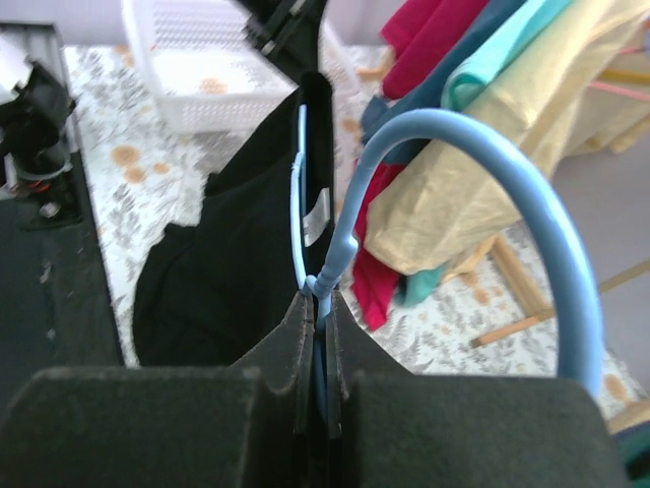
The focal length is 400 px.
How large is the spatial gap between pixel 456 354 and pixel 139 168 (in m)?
0.55

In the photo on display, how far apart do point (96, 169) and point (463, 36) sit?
20.16 inches

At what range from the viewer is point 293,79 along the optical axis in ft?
1.36

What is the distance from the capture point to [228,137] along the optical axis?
0.67 m

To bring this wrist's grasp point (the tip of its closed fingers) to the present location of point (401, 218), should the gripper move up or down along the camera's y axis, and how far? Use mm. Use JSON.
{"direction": "up", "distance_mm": 50}

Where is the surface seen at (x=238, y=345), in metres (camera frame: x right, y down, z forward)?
(-0.094, 0.104, 0.430)

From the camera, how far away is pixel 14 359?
429mm

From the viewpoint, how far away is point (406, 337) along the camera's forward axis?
1.899 ft

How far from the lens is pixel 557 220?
0.186 ft

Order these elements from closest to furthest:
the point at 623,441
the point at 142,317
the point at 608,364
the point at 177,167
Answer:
the point at 623,441
the point at 142,317
the point at 177,167
the point at 608,364

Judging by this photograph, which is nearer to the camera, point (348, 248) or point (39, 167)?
point (348, 248)

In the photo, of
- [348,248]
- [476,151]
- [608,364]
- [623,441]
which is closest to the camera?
[476,151]

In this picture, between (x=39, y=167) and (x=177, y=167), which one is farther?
(x=177, y=167)

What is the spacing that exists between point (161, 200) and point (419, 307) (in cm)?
41.6

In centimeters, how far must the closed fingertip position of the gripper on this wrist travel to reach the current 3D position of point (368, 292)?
43.5

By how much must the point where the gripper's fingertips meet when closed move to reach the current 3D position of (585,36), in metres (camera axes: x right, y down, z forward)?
(0.188, -0.172, 0.134)

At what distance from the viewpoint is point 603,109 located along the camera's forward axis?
1.654 ft

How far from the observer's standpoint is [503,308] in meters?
0.66

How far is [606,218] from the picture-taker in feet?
2.14

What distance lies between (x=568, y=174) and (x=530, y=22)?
0.50m

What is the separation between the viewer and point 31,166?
0.50 metres

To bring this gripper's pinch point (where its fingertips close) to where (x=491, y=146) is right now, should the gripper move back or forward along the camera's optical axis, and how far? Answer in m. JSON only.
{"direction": "back", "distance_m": 0.086}

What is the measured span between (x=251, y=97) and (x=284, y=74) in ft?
0.64

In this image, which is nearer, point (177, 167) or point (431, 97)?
point (431, 97)

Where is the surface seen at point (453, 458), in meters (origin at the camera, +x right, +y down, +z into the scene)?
(0.010, 0.016, 0.030)

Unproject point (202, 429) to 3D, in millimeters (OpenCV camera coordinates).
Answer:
(-10, 14, 31)

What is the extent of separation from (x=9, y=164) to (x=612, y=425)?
35.50 inches
